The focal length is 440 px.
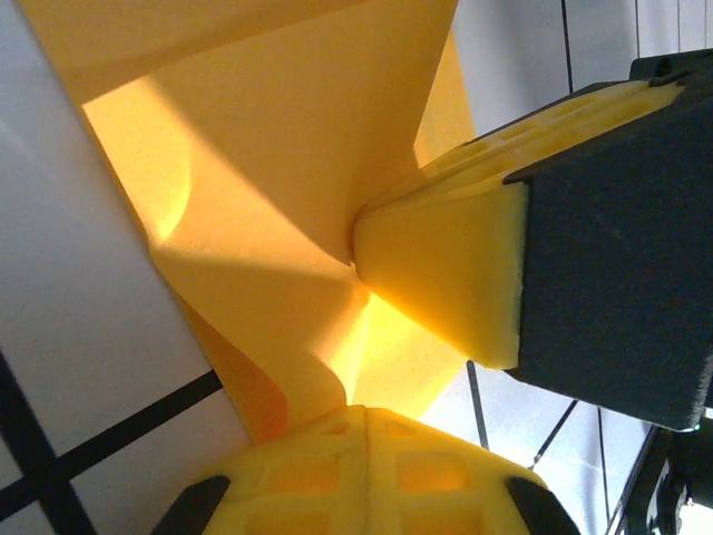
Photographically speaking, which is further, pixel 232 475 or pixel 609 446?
pixel 609 446

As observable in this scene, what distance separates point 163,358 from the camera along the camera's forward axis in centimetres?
7.0

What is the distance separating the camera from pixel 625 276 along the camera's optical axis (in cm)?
6.7

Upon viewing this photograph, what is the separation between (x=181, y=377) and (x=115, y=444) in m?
0.013

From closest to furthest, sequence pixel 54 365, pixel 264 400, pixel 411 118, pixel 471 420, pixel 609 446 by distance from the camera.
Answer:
1. pixel 54 365
2. pixel 264 400
3. pixel 411 118
4. pixel 471 420
5. pixel 609 446

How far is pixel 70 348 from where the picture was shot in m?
0.061

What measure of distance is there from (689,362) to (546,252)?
3.1 centimetres

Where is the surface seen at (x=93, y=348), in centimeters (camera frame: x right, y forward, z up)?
(-3.8, 6.3, -1.1)

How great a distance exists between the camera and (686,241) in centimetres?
6.4

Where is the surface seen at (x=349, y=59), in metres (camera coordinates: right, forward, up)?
(-0.001, 0.093, 0.044)

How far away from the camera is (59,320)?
0.060 metres

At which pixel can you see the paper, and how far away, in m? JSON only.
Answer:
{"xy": [279, 134], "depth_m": 0.082}

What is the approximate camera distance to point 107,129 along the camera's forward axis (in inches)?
2.48

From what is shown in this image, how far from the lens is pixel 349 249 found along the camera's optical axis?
3.76 inches

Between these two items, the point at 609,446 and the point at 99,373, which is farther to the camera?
the point at 609,446

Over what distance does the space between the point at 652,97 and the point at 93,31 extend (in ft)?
0.291

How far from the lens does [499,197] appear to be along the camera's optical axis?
0.066 m
